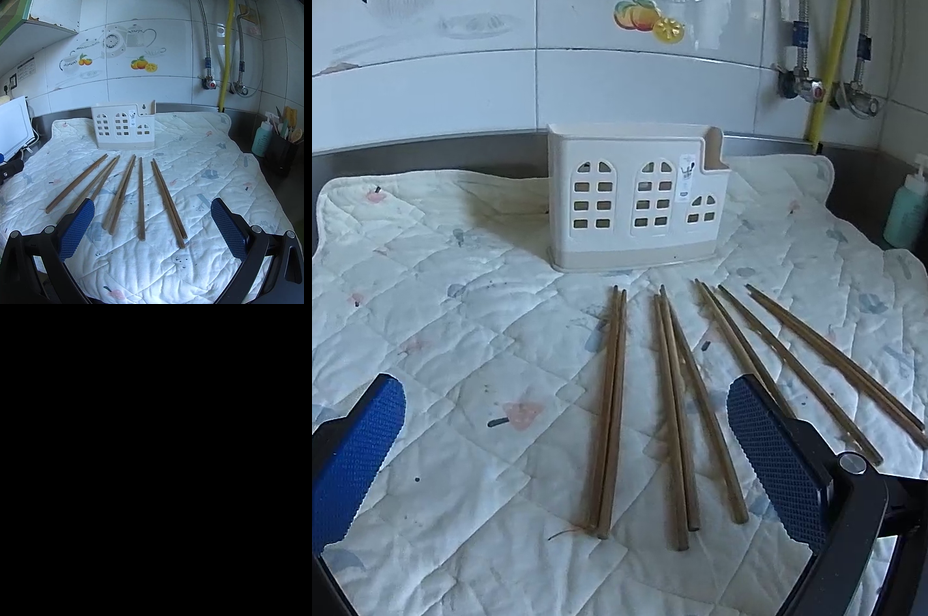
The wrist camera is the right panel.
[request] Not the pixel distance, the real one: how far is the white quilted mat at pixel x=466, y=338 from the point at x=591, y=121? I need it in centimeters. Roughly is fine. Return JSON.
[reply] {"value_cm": 34}
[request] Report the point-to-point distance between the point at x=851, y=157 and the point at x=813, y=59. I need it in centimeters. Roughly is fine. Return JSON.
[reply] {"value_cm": 19}
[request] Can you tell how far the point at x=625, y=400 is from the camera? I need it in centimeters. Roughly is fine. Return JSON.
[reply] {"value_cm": 28}
